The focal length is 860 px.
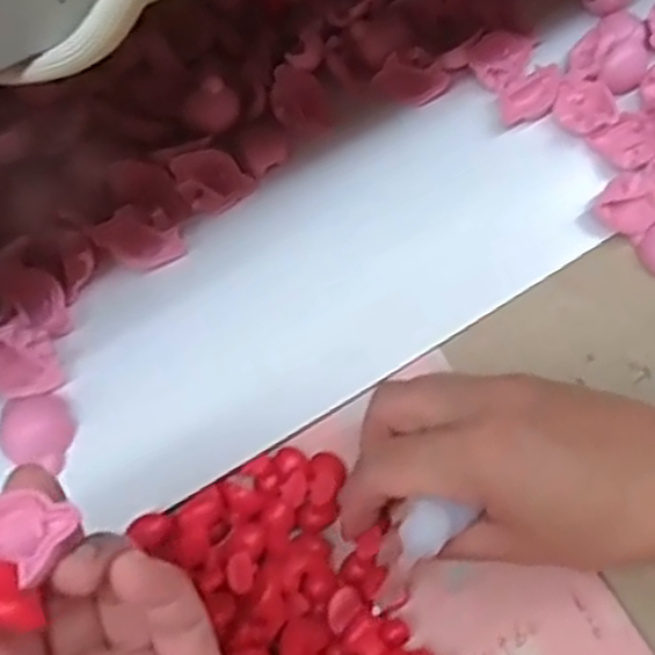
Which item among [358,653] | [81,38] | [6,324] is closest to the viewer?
[81,38]

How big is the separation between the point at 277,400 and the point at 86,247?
11.0 centimetres

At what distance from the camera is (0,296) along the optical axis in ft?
1.315

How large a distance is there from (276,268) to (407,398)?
0.116 meters

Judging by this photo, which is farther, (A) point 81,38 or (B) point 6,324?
(B) point 6,324

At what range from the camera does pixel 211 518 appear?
36.5cm

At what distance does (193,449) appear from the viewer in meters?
0.401

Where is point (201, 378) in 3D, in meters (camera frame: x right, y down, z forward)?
(-0.055, 0.020, 0.407)

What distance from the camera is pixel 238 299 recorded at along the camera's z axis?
41.6 cm

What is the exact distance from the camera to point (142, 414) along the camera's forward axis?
39.7 centimetres

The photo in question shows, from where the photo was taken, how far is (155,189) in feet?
1.340

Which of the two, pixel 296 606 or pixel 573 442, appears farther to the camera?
pixel 296 606

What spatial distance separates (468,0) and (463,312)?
0.166 meters

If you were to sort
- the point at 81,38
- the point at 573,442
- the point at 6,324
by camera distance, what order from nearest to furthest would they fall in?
the point at 81,38
the point at 573,442
the point at 6,324

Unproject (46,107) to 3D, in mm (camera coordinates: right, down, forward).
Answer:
(-131, -107, 422)

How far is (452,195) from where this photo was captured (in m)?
0.424

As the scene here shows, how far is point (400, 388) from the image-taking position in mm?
340

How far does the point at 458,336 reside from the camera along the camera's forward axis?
0.395m

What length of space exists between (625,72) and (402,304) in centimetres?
16.2

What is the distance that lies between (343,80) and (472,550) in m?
0.236

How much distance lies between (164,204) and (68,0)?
211 mm

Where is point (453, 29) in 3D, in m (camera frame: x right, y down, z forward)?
(0.066, -0.159, 0.434)

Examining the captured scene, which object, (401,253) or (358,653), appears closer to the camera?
(358,653)
